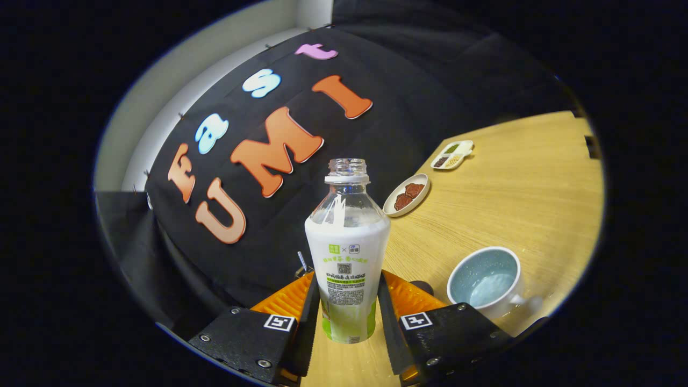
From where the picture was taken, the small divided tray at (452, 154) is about 48.4 cm away.
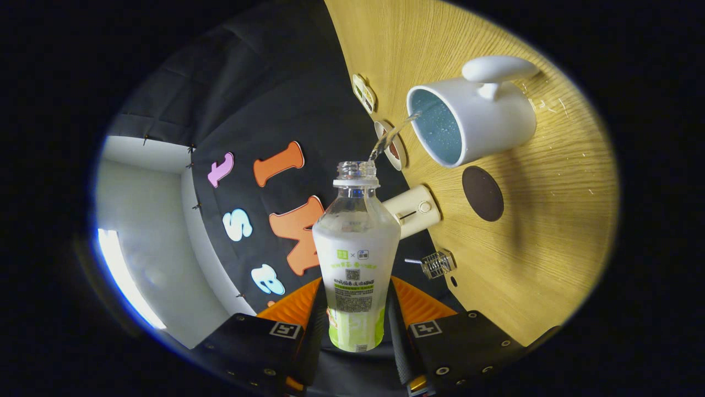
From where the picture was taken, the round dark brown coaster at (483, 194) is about 19.3 cm away.
